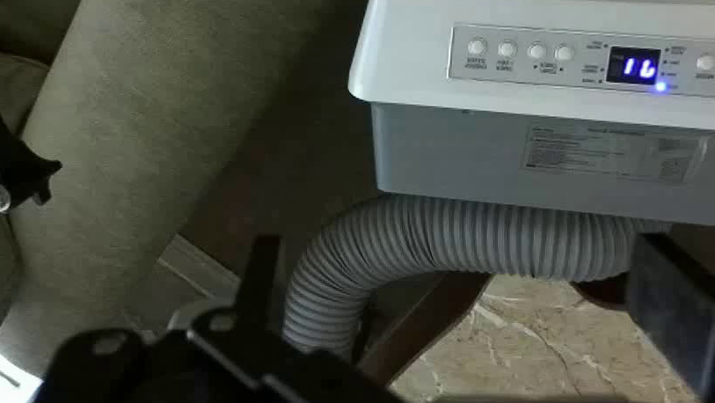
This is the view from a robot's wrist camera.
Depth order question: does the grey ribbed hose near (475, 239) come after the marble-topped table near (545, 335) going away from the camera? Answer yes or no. no
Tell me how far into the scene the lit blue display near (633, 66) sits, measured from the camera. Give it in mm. 554 millimetres
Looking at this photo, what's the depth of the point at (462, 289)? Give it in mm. 1047 millimetres
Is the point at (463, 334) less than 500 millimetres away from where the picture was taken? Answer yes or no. no
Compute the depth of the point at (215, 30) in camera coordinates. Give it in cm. 73.3 centimetres
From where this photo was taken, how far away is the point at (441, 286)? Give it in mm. 1052 millimetres
